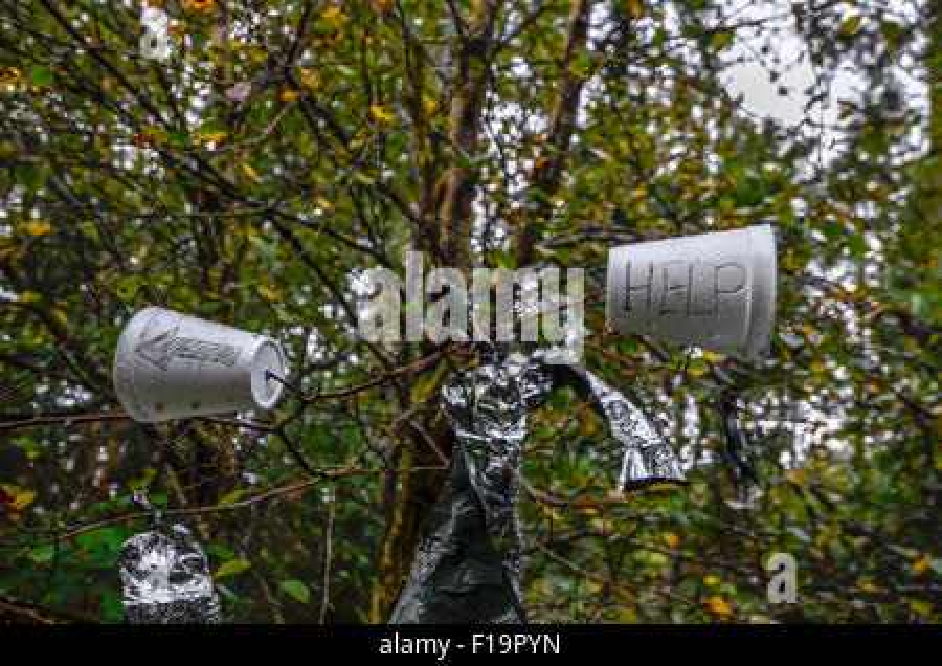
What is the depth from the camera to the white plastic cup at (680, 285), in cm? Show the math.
Opposite edges: (605, 293), (777, 293)
Actual size parallel to the image plane ≈ 10.0 cm
Size in the image = 777 - 605 = 172 px
Focal length ≈ 2000 px
Distance = focal length * actual size / size in the image = 2000 * 10.0 / 172 = 116.3 cm
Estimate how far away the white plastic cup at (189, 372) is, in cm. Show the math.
Opposite edges: (112, 366), (287, 367)
Actual size parallel to the image plane ≈ 10.1 cm
Size in the image = sqrt((287 - 112)^2 + (367 - 366)^2) = 175 px
Distance = focal length * actual size / size in the image = 2000 * 10.1 / 175 = 115.4 cm
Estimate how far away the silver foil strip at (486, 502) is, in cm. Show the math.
Opposite edges: (389, 621), (679, 461)
Actual size parallel to the image plane ≈ 20.9 cm
Size in the image = sqrt((679 - 389)^2 + (621 - 461)^2) = 331 px
Distance = focal length * actual size / size in the image = 2000 * 20.9 / 331 = 126.3 cm
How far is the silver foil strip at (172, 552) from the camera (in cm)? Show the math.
Opposite edges: (136, 491), (136, 623)
Actual size parallel to the image plane ≈ 8.0 cm
Size in the image = 623 - 491 = 132 px
Distance = focal length * actual size / size in the image = 2000 * 8.0 / 132 = 121.2 cm
